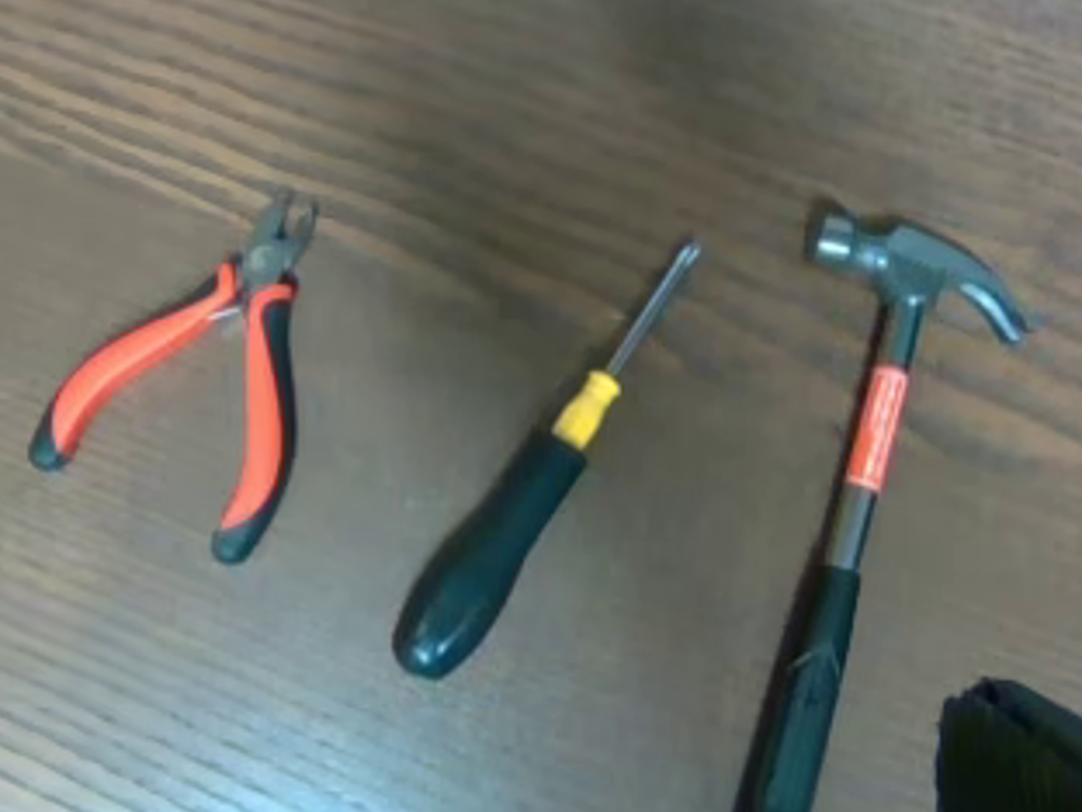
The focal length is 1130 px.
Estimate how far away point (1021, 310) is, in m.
0.34
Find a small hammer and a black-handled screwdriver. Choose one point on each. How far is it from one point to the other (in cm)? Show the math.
Small hammer: pixel (917, 265), depth: about 33.1 cm
Black-handled screwdriver: pixel (462, 591), depth: about 31.3 cm
Gap in the image plane: about 16.3 cm
Depth gap = 33.1 - 31.3 = 1.8 cm
Straight-line distance = sqrt(gap in the image plane^2 + depth gap^2) = sqrt(16.3^2 + 1.8^2) = 16.4 cm
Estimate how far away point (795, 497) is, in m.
0.33
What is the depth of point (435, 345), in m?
0.34
